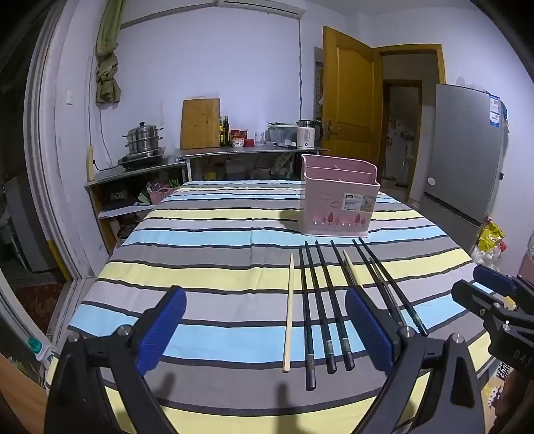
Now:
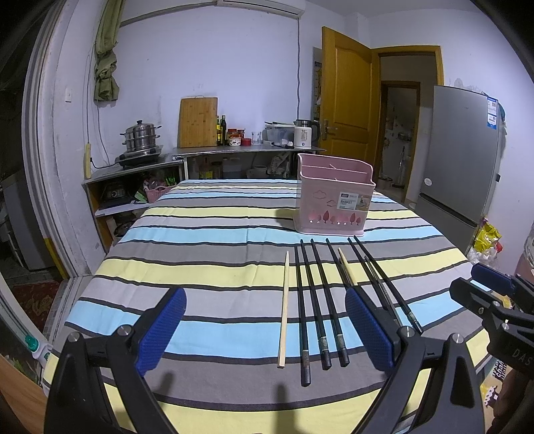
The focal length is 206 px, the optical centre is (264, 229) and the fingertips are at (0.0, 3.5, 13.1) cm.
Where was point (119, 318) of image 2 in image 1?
[122, 322]
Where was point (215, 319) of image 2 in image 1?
[219, 323]
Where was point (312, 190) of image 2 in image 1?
[316, 191]
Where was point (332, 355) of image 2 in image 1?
[337, 359]
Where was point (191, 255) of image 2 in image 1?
[195, 258]
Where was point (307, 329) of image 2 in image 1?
[312, 332]
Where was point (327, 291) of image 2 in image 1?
[332, 294]
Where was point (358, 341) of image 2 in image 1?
[359, 343]
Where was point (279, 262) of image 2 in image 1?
[284, 265]
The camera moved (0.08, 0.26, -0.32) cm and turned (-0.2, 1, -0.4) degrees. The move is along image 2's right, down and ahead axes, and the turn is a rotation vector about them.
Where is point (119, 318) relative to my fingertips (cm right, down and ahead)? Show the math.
In image 1: (122, 322)
Lens distortion: too large to triangulate
Estimated depth ≈ 19.0 cm
Right of the camera ≈ -18.0 cm
Down from the camera ≈ 11.1 cm
From the fingertips = (right, down, depth) - fingertips = (-18.0, 11.1, 19.0) - (0.0, 3.5, 13.1) = (-18.0, 7.6, 5.9) cm
Between the fingers? no
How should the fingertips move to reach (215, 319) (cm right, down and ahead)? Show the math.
In image 1: (219, 323)
Lens distortion: small
With the camera's turn undone = (219, 323) rotated by (0.2, -1, 0.4) degrees = (215, 322)
Disparity in y = 322 - 319 = 3 px, too small to triangulate
Estimated depth ≈ 21.4 cm
Right of the camera ≈ -5.6 cm
Down from the camera ≈ 10.2 cm
From the fingertips = (right, down, depth) - fingertips = (-5.6, 10.2, 21.4) - (0.0, 3.5, 13.1) = (-5.6, 6.7, 8.3) cm
Between the fingers? no
